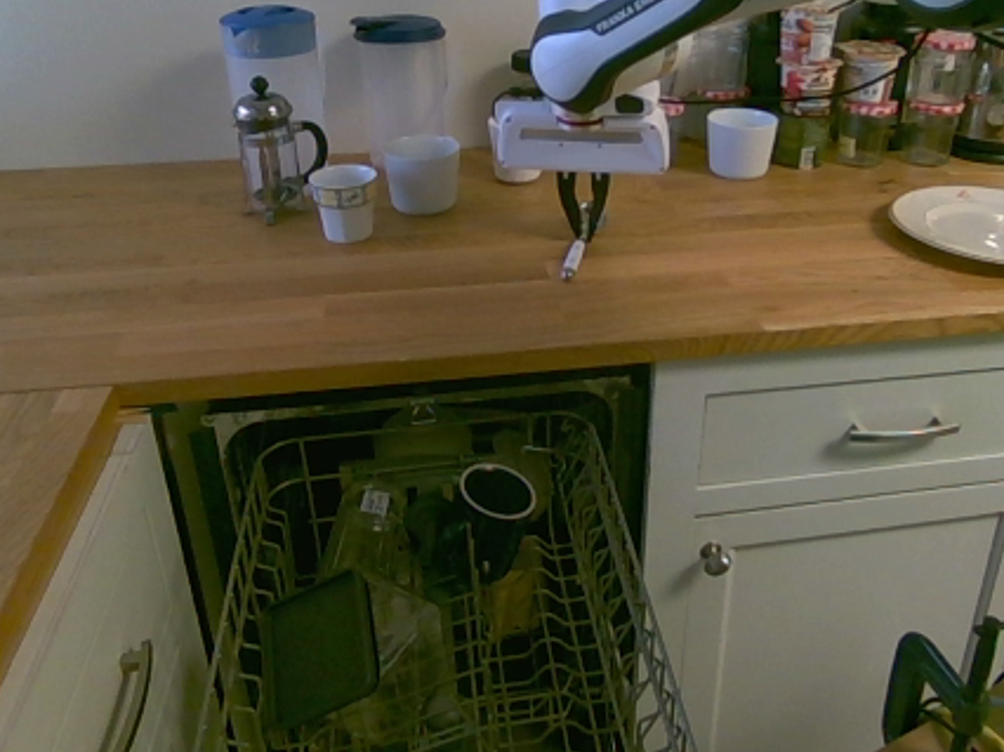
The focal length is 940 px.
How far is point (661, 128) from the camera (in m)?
1.043
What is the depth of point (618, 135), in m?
1.064
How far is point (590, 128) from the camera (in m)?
1.054
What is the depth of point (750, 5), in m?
0.769
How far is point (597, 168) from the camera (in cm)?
108.9
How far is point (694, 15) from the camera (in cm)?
77.9
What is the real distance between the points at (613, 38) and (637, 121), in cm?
21.0
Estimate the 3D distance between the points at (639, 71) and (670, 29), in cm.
11.6
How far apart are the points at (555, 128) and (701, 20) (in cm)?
32.3
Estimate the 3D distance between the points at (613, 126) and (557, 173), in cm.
10.1
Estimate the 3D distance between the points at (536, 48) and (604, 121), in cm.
18.1
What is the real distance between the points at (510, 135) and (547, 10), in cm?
16.4
